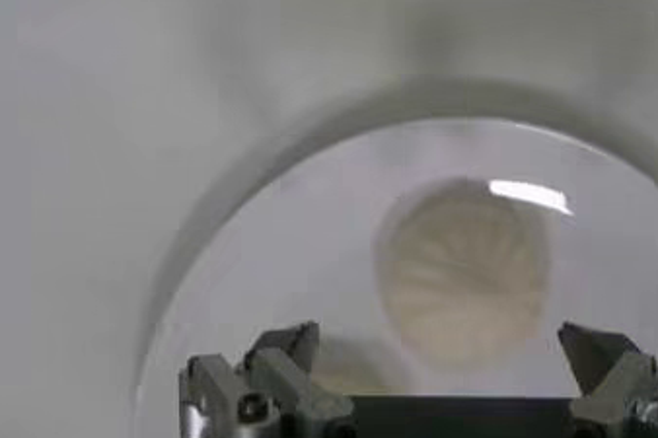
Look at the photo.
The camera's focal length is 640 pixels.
The pleated bun @ column 468, row 273 width, in metres? -> 0.090
How far does the plate @ column 250, row 236 sit from the pleated bun @ column 468, row 273, in metres? -> 0.111
please estimate depth for the plate @ column 250, row 236
I need it in metres. -> 0.301
